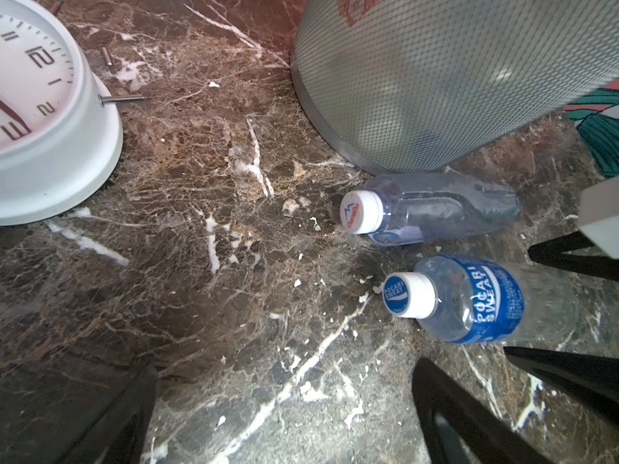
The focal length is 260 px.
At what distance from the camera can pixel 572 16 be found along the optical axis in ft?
0.432

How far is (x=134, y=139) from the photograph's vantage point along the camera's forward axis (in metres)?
0.177

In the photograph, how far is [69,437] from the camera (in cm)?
5.7

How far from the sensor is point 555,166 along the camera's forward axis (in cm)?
44.6

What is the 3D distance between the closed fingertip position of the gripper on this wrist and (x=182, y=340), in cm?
9.5

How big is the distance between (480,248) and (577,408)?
171mm

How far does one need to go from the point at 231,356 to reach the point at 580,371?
0.711 feet

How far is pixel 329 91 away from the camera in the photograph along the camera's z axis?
0.726ft

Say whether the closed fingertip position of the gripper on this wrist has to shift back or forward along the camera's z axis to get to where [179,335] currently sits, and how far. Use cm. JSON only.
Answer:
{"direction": "forward", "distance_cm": 6.3}

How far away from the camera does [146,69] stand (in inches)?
7.66

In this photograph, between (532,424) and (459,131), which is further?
(532,424)

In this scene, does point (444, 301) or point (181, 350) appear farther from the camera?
point (444, 301)

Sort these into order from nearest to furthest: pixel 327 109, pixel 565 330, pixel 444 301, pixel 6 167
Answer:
1. pixel 6 167
2. pixel 444 301
3. pixel 327 109
4. pixel 565 330

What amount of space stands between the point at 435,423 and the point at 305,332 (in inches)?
4.52

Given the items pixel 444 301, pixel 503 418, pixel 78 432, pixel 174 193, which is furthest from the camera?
pixel 503 418

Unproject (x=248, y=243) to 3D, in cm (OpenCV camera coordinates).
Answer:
(-4.7, 0.8, 19.4)

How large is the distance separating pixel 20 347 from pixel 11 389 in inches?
0.72

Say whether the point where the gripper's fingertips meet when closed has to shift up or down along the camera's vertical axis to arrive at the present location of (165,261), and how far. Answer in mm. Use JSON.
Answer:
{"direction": "up", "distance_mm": 30}

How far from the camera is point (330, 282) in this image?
0.216 meters

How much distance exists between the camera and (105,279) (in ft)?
0.485

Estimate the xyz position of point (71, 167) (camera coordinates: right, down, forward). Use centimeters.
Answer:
(-13.3, -3.4, 13.1)

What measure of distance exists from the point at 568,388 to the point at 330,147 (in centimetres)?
24.3

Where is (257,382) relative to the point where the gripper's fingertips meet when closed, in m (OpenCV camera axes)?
(-0.024, 0.044, 0.077)

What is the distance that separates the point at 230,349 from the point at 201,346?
0.061 ft

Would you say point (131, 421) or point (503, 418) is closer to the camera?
point (131, 421)

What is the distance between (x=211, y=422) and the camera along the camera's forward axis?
0.154 m

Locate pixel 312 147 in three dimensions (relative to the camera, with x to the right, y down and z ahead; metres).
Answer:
(0.001, -0.076, 0.246)
